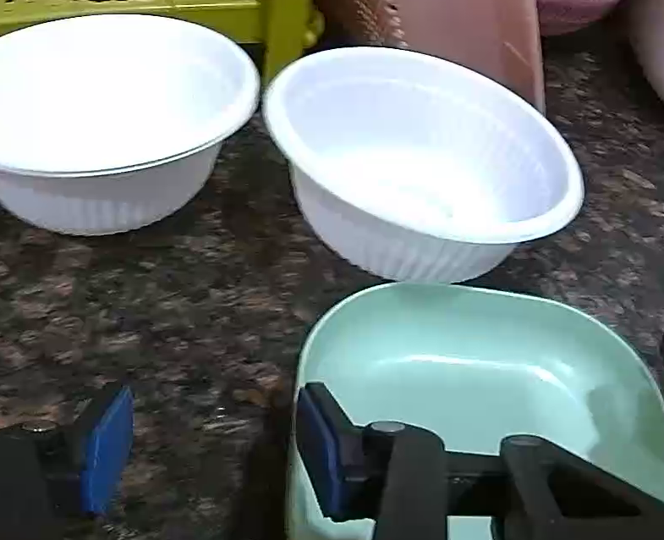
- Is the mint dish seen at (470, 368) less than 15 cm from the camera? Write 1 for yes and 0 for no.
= 0
